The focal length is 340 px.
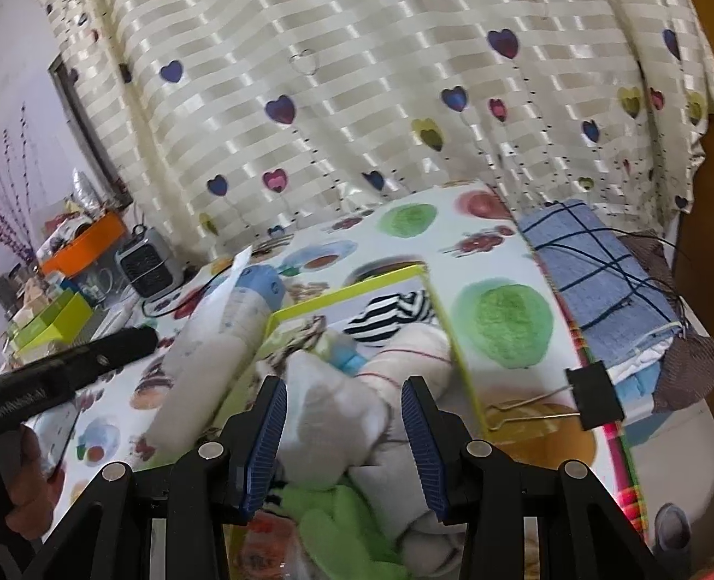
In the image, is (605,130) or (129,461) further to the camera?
(605,130)

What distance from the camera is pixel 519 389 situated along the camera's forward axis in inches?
8.00

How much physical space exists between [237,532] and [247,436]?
0.13 metres

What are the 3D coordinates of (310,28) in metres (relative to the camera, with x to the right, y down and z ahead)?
(-0.076, -0.466, 0.460)

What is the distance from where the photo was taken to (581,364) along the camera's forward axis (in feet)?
0.64

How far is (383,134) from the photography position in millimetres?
592

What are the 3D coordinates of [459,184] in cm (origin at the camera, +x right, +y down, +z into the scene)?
(15.7, -16.1, 48.2)

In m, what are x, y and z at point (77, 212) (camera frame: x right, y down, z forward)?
(-0.783, -0.228, 0.685)

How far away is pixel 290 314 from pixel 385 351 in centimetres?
14.4

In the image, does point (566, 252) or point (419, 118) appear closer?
point (566, 252)

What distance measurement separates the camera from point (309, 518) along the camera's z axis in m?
0.13

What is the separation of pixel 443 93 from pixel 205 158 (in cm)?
47.9

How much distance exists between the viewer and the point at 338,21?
456 mm

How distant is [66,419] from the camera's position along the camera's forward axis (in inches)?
13.40

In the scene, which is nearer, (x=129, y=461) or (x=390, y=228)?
(x=129, y=461)

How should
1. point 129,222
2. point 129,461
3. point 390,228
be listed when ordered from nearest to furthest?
point 129,461, point 390,228, point 129,222

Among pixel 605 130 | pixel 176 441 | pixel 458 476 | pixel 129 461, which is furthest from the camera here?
pixel 605 130

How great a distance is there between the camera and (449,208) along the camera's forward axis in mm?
435

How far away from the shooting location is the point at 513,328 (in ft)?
0.81

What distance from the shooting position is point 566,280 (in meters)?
0.49

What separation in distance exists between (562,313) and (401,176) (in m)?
0.47

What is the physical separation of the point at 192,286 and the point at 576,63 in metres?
0.87

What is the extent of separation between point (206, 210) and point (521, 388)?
2.263ft
